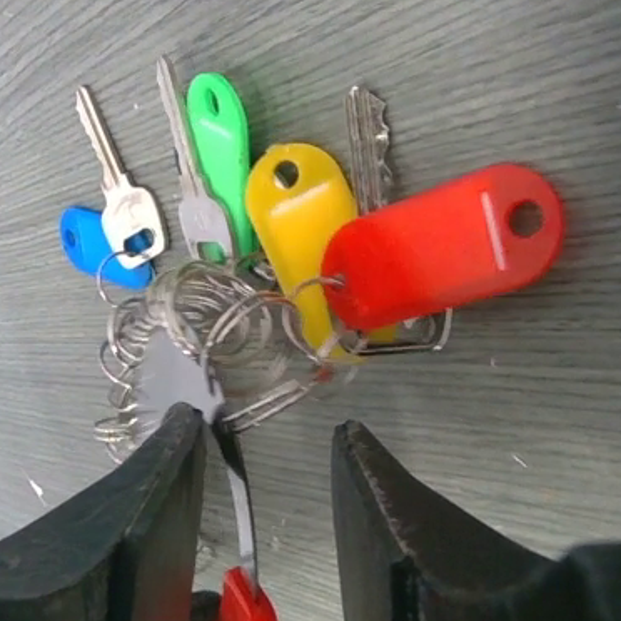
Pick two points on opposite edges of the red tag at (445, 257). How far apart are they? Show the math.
Real span ≈ 2.1 cm
Edge pixels: (424, 192), (461, 304)
Span in pixels = √((461 − 424)² + (304 − 192)²) = 118 px
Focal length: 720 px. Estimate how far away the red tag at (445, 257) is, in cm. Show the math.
Distance from the camera = focal length × real span ÷ span in pixels = 720 × 2.1 ÷ 118 = 12.8 cm
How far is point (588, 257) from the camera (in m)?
0.122
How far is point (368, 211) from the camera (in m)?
0.147
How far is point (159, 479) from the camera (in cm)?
10.6
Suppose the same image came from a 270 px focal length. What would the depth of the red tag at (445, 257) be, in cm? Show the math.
Distance from the camera = focal length × real span ÷ span in pixels = 270 × 2.1 ÷ 118 = 4.8 cm
